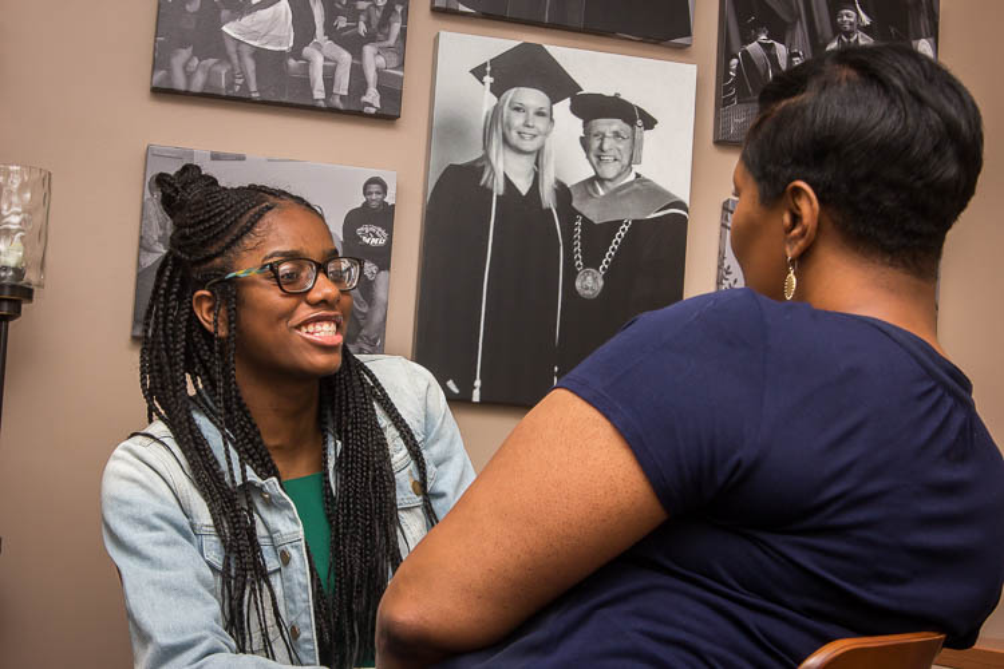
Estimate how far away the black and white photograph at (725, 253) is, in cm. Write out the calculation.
Edge pixels: (729, 196), (729, 289)
Actual span ≈ 25.0 cm
Span in pixels = 289 - 196 = 93 px
Focal length ≈ 980 px
Distance = focal length · actual span / span in pixels = 980 · 25.0 / 93 = 263.4 cm
